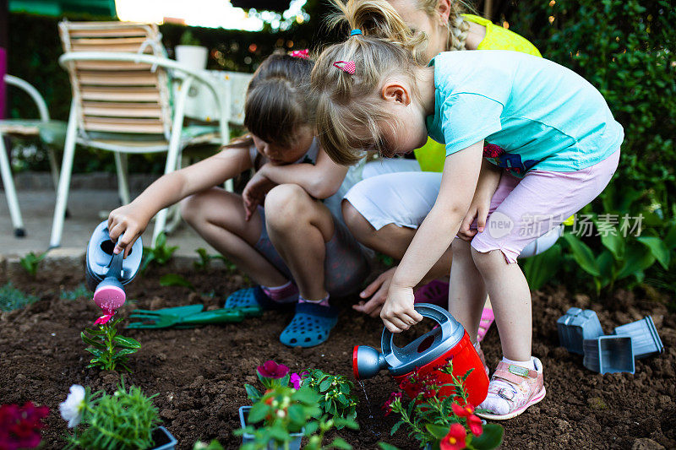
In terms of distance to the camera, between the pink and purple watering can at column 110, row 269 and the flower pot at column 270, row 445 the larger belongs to the pink and purple watering can.
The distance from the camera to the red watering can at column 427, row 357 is 4ft.
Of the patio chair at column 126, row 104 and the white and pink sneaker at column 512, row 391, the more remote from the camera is the patio chair.
